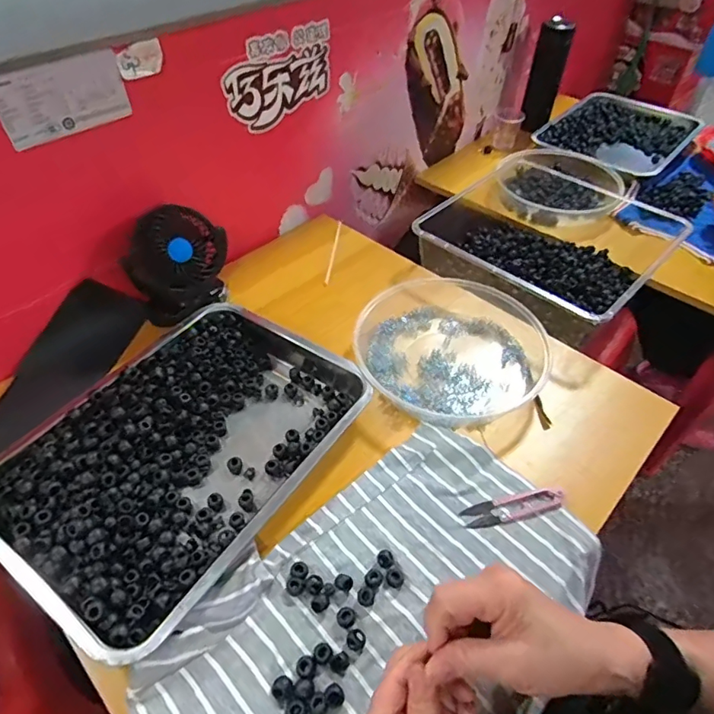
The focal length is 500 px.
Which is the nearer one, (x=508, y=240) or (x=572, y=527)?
(x=572, y=527)

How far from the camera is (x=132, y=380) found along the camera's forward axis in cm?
53.9

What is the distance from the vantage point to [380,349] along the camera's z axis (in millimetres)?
609

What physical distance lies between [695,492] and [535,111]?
924 millimetres

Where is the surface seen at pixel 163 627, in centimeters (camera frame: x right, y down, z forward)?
(-14.8, 20.7, 38.1)

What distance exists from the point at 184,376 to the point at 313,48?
47.4 centimetres

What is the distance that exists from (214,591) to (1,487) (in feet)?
0.762

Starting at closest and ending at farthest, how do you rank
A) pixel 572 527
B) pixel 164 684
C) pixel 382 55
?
1. pixel 164 684
2. pixel 572 527
3. pixel 382 55

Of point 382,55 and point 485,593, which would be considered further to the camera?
point 382,55

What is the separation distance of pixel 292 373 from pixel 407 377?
13.6 centimetres

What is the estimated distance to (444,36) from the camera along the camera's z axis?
0.865 metres

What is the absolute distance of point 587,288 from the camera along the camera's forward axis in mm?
743

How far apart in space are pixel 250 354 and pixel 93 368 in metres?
0.203

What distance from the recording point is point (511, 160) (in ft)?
3.194

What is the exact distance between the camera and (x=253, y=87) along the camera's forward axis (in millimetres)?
637

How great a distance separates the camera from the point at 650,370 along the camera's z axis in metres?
1.252

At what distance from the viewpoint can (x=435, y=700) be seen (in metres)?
0.329

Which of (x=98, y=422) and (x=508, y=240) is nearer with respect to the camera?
(x=98, y=422)

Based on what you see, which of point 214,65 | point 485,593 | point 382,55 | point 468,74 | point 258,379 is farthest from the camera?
point 468,74

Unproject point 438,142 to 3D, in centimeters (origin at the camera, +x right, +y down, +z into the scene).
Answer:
(16.9, -44.4, 103.3)

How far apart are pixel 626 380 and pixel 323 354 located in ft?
1.203

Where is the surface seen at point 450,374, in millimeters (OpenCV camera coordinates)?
(111, 21, 593)

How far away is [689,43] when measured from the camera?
1.405 m
